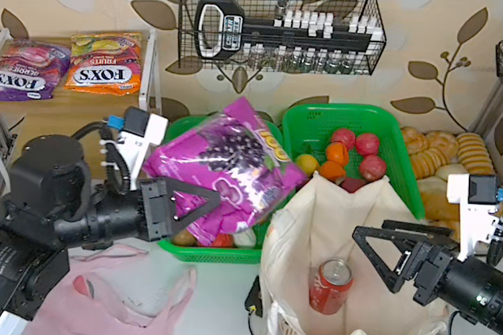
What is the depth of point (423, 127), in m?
1.211
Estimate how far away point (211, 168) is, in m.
0.562
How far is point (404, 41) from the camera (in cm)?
105.0
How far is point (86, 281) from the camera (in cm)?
95.6
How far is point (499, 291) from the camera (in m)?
0.483
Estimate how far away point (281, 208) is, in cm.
76.3
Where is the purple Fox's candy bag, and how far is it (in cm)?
(18, 71), 84.4 cm
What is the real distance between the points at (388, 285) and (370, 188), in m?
0.285
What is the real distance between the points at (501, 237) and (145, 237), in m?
0.366
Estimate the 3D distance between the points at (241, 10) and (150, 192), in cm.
45.9
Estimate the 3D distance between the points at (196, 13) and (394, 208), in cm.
45.3
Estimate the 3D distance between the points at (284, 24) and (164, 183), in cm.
46.0
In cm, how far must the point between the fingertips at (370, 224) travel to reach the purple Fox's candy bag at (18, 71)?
62.9
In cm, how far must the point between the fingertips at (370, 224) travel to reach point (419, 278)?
8.1
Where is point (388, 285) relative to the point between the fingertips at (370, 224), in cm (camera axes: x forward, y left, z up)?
-7.7, 0.7, -5.8
